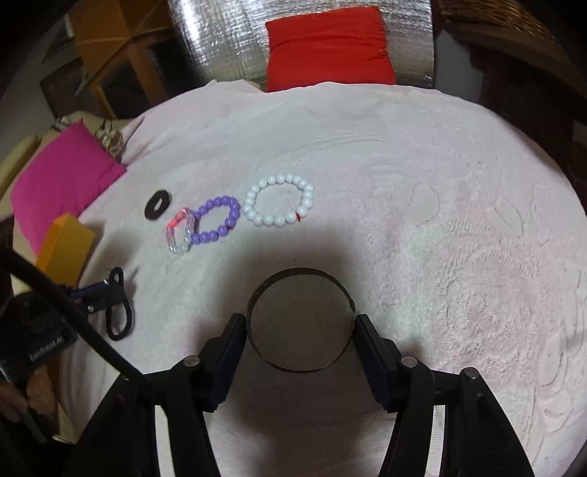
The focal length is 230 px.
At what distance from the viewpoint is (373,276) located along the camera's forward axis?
5.42 inches

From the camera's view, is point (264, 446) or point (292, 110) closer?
point (264, 446)

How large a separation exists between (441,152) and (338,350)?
0.238 m

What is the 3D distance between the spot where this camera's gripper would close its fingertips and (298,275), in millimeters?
33

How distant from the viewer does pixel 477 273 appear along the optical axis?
0.122m

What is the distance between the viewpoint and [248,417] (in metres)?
0.104

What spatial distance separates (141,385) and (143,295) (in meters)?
0.143

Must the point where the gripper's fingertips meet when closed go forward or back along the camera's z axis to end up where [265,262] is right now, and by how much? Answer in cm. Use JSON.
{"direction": "forward", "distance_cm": 3.1}

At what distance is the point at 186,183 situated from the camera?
0.258 meters

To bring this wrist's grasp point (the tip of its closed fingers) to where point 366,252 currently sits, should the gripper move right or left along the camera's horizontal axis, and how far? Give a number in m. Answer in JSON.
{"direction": "right", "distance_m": 0.046}

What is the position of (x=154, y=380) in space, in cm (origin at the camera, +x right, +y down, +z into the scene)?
(-5.6, 4.8, 6.6)

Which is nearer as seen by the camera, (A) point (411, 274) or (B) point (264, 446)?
(B) point (264, 446)

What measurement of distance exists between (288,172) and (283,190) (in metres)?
0.027

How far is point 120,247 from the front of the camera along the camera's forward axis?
0.744 feet

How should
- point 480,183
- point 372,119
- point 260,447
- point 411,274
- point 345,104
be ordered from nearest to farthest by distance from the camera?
point 260,447 → point 411,274 → point 480,183 → point 372,119 → point 345,104

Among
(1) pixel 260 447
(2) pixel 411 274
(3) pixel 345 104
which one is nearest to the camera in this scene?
(1) pixel 260 447

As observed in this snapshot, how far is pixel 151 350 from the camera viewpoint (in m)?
0.139

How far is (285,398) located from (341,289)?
7.3 cm

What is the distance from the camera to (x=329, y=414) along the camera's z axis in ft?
0.324

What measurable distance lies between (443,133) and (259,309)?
12.33 inches

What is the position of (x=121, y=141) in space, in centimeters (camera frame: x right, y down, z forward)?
(-52.6, -35.1, 45.4)

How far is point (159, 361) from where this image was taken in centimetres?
13.2

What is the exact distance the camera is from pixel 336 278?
0.467 feet

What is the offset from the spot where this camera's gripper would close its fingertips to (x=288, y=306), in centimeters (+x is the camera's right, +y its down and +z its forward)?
(-0.6, -0.7, 0.9)

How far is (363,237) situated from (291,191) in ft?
0.264

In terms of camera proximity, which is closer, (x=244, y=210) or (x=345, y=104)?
(x=244, y=210)

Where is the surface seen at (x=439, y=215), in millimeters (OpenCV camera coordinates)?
(115, -35, 154)
